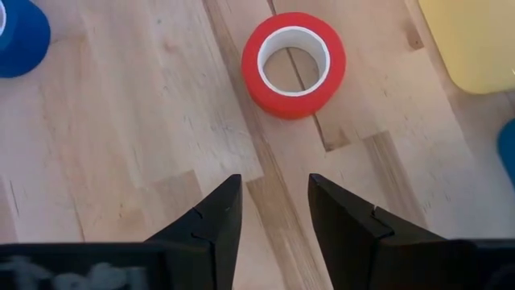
| the red tape roll at (x=294, y=64) sideways correction (inches) | 0.6 right |
| fingers to the red tape roll at (x=294, y=64) forward along the gripper's pointing direction (inches) | 3.6 |
